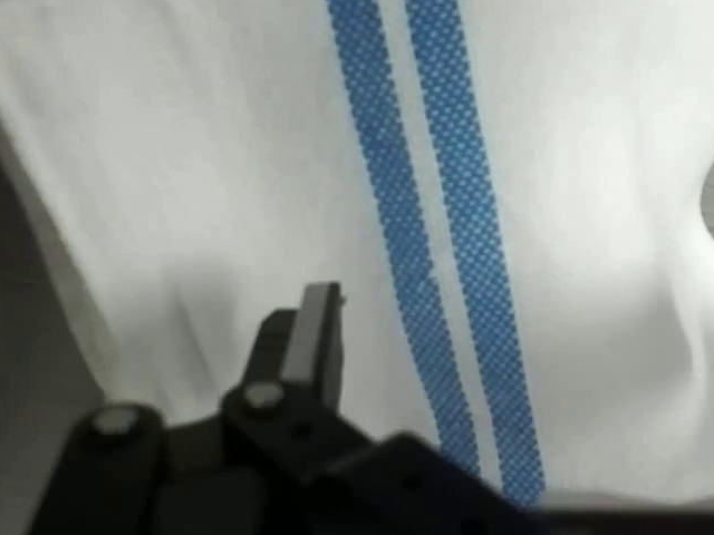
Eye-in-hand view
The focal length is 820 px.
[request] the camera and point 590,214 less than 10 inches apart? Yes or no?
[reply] yes
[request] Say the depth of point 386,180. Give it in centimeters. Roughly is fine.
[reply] 17 centimeters
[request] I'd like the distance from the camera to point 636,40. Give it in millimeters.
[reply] 167 millimeters
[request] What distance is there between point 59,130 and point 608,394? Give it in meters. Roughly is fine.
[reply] 0.14 meters
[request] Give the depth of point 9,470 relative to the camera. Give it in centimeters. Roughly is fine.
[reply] 22 centimeters
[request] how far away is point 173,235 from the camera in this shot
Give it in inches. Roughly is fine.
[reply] 7 inches
